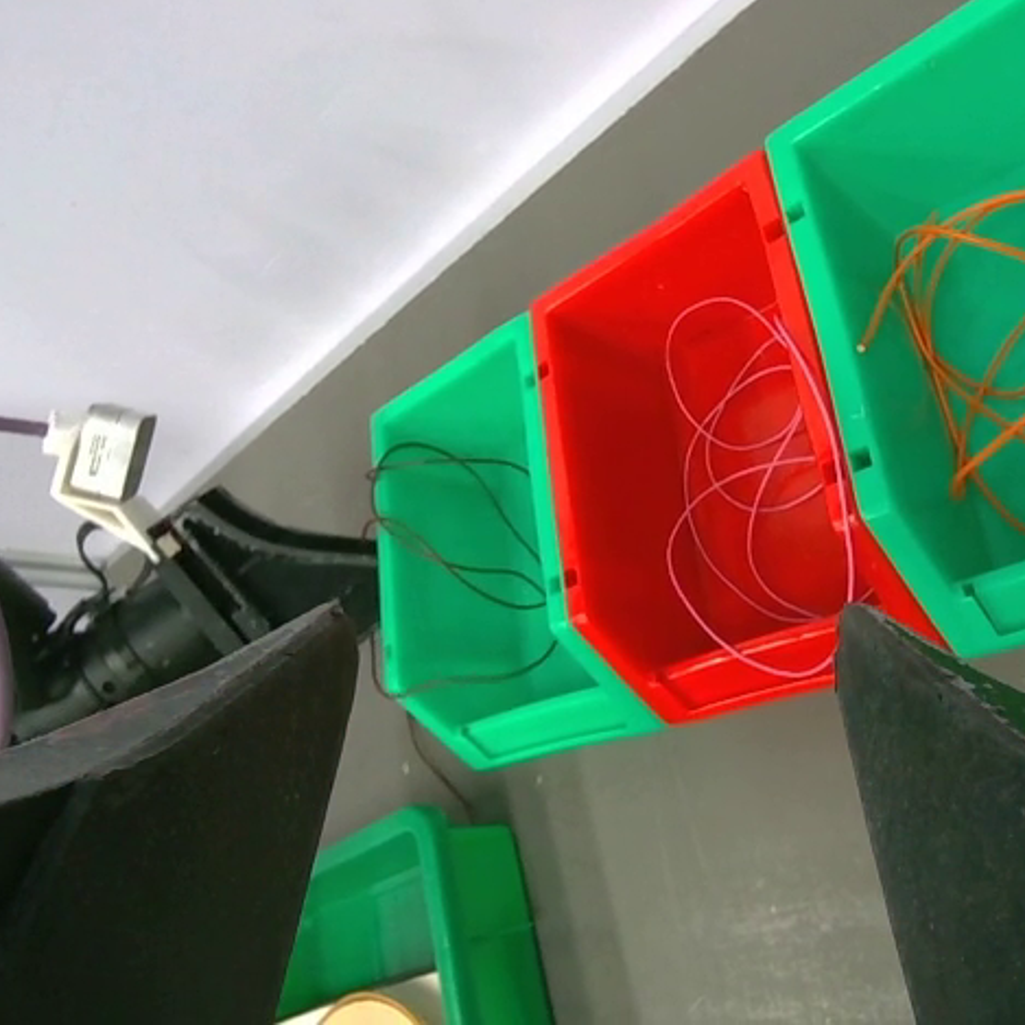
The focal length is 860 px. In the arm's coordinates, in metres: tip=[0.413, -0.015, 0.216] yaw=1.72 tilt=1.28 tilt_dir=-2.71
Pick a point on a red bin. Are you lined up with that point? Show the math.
Red bin: at (696, 455)
Spot straight below the gripper: (997, 691)
Offset right in the picture ≈ -0.120 m
Offset up in the picture ≈ 0.112 m
Picture right, in the arm's axes = (cos(yaw), sin(yaw)) = (cos(1.72), sin(1.72)) = (-0.149, 0.989)
Picture up, in the arm's axes = (-sin(yaw), cos(yaw)) = (-0.989, -0.149)
Move = offset right × picture right + offset up × picture up = -0.120 × (-0.149, 0.989) + 0.112 × (-0.989, -0.149) = (-0.093, -0.135) m
New position = tip + move = (0.413, -0.015) + (-0.093, -0.135) = (0.320, -0.150) m
Length of the move = √((-0.093)² + (-0.135)²) = 0.164 m
Lined up (within 0.02 m)? 0.164 ≥ 0.02, so no
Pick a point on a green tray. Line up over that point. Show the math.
Green tray: at (982, 108)
Spot straight below the gripper: (997, 691)
Offset right in the picture ≈ 0.036 m
Offset up in the picture ≈ 0.186 m
Picture right, in the arm's axes = (cos(yaw), sin(yaw)) = (cos(1.72), sin(1.72)) = (-0.149, 0.989)
Picture up, in the arm's axes = (-sin(yaw), cos(yaw)) = (-0.989, -0.149)
Move = offset right × picture right + offset up × picture up = 0.036 × (-0.149, 0.989) + 0.186 × (-0.989, -0.149) = (-0.189, 0.008) m
New position = tip + move = (0.413, -0.015) + (-0.189, 0.008) = (0.224, -0.007) m
Length of the move = √((-0.189)² + 0.008²) = 0.189 m
Lined up already (within 0.02 m)? 0.189 ≥ 0.02, so no
